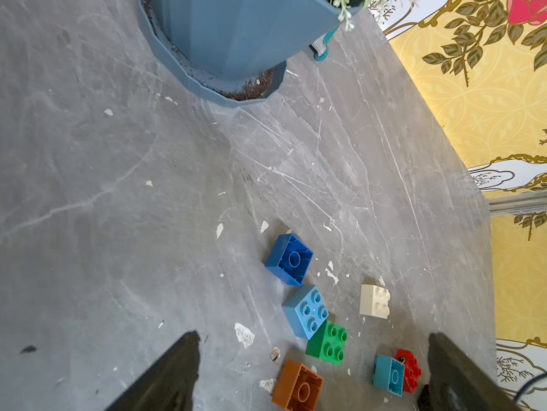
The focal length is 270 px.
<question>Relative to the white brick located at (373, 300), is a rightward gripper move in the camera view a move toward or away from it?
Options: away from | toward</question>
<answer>toward</answer>
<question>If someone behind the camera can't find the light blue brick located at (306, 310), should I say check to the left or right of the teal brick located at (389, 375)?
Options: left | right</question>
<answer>left</answer>
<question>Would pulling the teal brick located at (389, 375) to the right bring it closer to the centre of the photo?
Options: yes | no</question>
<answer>no</answer>
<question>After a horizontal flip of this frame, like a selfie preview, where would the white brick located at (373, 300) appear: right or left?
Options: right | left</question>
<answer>left</answer>
